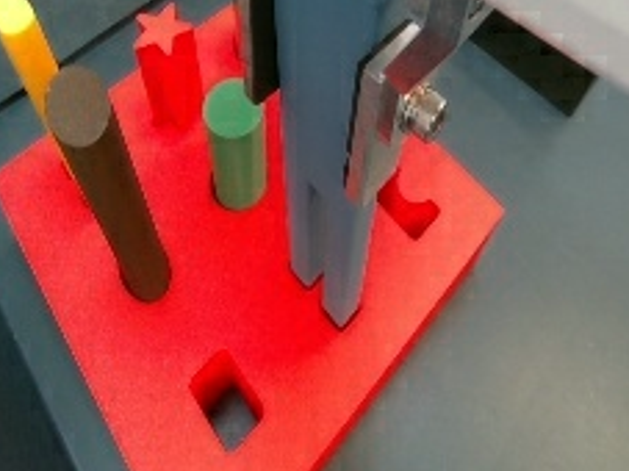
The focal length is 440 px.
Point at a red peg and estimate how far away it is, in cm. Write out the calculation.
Position in the image: (167, 54)
Opposite edges: (142, 76), (198, 61)
Size in the image = √((198 − 142)² + (76 − 61)²) = 58 px
Real size ≈ 3.5 cm
Distance = focal length × real size ÷ size in the image = 440 × 3.5 ÷ 58 = 26.6 cm
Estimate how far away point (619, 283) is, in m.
0.299
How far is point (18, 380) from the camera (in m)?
0.256
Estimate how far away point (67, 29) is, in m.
0.387
